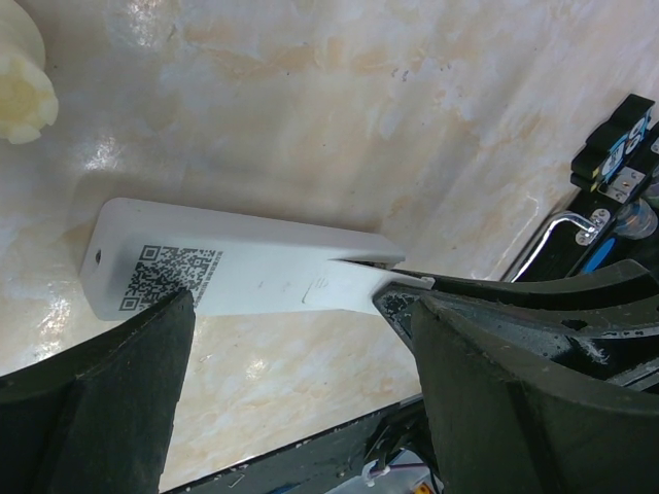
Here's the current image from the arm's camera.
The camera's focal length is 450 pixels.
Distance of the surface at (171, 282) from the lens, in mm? Looks like 139 mm.
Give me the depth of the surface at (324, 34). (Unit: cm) Estimated at 15 cm.
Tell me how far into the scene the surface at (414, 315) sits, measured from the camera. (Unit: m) Approximately 0.15 m.
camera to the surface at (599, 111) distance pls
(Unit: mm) It's 346 mm away.
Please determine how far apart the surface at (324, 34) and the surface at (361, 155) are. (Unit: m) About 0.06 m.
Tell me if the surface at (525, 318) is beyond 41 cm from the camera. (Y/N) N
